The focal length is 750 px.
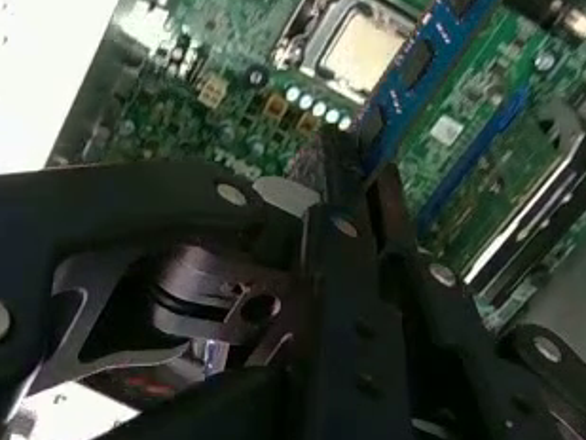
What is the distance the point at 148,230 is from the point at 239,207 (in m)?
0.021

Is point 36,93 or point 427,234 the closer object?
point 36,93

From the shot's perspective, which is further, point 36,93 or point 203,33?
point 203,33

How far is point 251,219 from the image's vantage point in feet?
0.397

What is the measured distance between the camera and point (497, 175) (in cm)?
34.0

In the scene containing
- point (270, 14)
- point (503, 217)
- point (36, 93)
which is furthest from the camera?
point (270, 14)

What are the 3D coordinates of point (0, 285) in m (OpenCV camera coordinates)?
(-0.031, 0.007, 0.079)

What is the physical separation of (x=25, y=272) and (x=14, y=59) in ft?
0.491

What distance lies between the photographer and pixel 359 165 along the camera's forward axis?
0.523ft

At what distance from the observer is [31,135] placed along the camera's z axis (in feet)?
0.742

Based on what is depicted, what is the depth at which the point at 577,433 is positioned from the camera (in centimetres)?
11.0

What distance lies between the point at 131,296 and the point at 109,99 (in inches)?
10.92

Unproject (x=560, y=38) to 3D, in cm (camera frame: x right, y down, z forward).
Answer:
(12.4, -8.4, 34.7)

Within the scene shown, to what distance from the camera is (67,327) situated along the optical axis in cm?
9.7

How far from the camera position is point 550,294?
40.8 centimetres

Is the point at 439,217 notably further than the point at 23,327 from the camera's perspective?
Yes

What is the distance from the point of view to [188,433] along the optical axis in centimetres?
7.7

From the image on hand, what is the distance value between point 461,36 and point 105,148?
26.4 cm

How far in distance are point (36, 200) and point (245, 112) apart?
11.04 inches

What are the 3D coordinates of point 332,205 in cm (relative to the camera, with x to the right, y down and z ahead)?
(0.7, -0.3, 13.8)

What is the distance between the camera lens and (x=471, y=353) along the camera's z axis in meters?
0.106

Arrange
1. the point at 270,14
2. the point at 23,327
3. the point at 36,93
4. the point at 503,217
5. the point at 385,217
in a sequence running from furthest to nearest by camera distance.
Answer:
the point at 270,14, the point at 503,217, the point at 36,93, the point at 385,217, the point at 23,327

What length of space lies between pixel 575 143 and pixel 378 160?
6.93 inches
